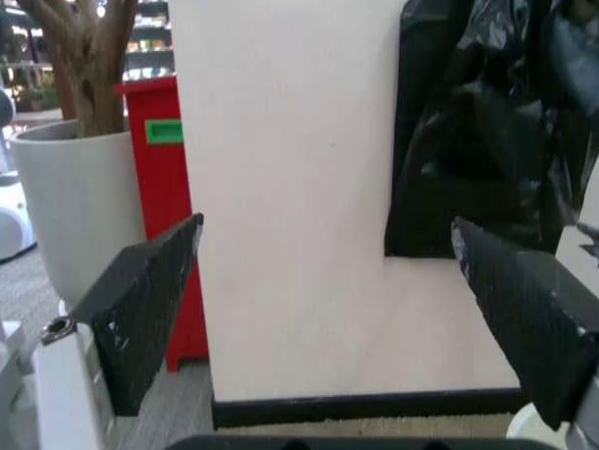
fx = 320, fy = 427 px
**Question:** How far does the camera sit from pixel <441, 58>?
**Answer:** Roughly 505 mm.

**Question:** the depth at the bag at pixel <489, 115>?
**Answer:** I'd estimate 431 mm.

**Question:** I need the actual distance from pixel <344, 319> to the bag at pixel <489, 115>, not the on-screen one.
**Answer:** I get 401 mm.

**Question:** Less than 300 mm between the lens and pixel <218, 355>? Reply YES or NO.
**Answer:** NO

